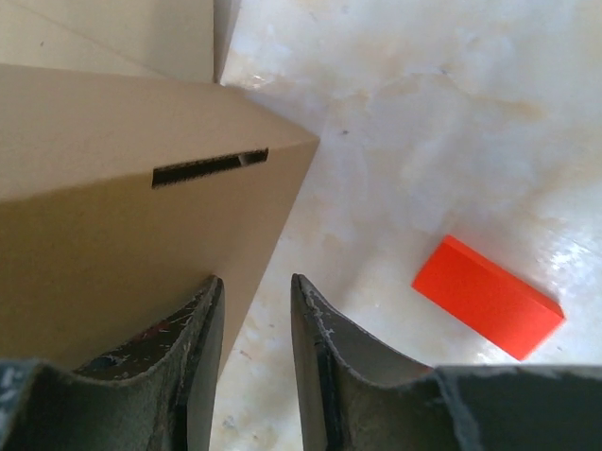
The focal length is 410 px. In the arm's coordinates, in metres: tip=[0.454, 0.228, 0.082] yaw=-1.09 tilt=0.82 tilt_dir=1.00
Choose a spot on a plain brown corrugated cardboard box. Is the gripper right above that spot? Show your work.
Plain brown corrugated cardboard box: pixel (38, 254)
Where the gripper would land: (316, 248)
Gap right in the image: about -0.003 m
Gap up in the image: about 0.027 m
Image right, in the arm's axes = (cos(yaw), sin(yaw)) = (cos(-1.09), sin(-1.09)) = (0.462, -0.887)
Image up, in the arm's axes = (-sin(yaw), cos(yaw)) = (0.887, 0.462)
Move = gap right * image right + gap up * image up = -0.003 * (0.462, -0.887) + 0.027 * (0.887, 0.462) = (0.023, 0.015) m
Target = tip + move = (0.454, 0.228) + (0.023, 0.015) = (0.477, 0.243) m
Length of the move = sqrt(0.023^2 + 0.015^2) = 0.027 m
Lined up (within 0.02 m)? 0.027 >= 0.02, so no
